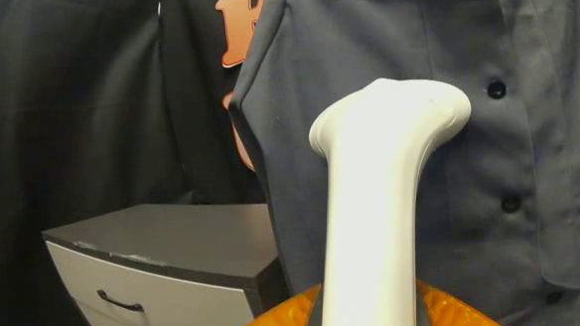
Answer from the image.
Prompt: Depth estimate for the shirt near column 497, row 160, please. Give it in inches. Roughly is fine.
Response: 8

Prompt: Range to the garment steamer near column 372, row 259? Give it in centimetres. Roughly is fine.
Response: 11

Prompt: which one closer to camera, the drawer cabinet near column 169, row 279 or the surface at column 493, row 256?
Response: surface at column 493, row 256

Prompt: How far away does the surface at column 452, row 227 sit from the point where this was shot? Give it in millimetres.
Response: 225

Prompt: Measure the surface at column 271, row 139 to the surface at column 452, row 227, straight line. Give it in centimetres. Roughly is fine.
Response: 17

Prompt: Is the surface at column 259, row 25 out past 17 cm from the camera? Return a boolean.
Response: True

